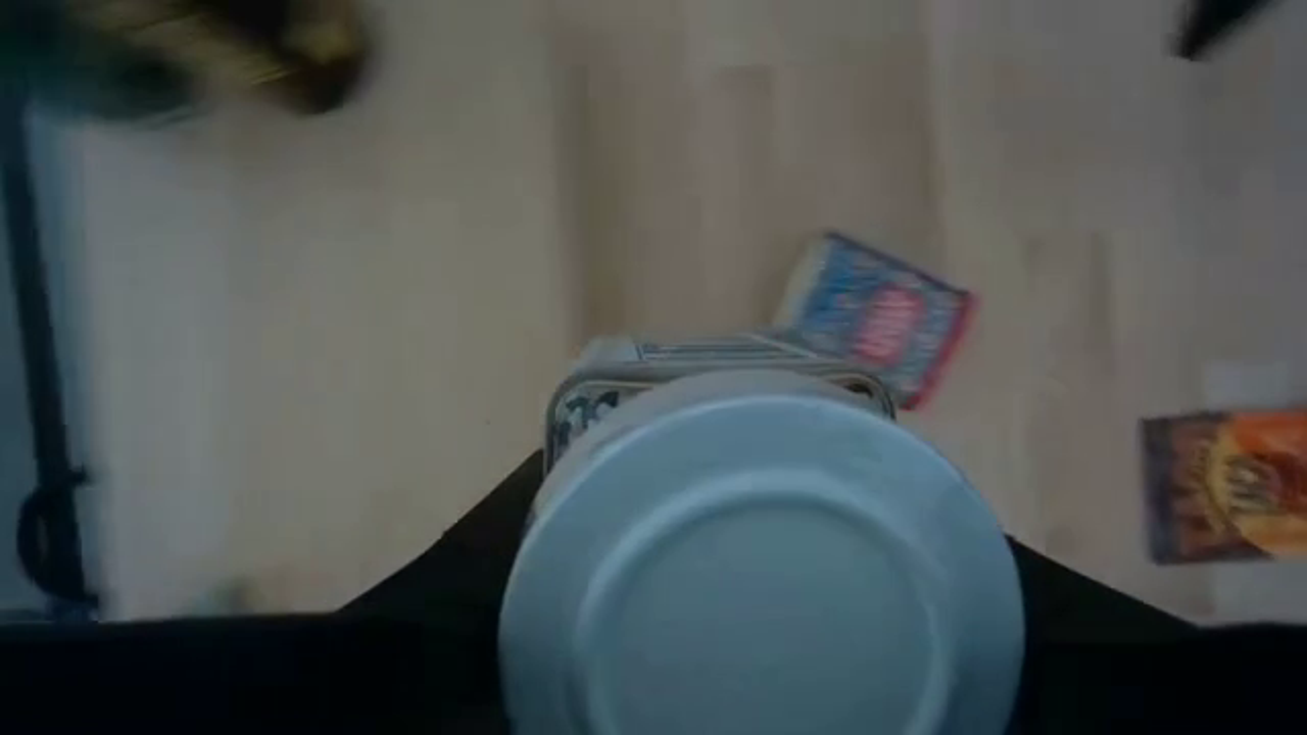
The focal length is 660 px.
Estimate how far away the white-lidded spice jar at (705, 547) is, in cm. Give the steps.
Physical size: about 4.5 cm
Edges: (519, 547), (1009, 547)
Apparent size = 1009 - 519 = 490 px
Depth = focal length * physical size / apparent size = 660 * 4.5 / 490 = 6.1 cm
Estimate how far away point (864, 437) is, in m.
0.06
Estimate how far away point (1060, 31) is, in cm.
34.3
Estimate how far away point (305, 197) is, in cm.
39.4
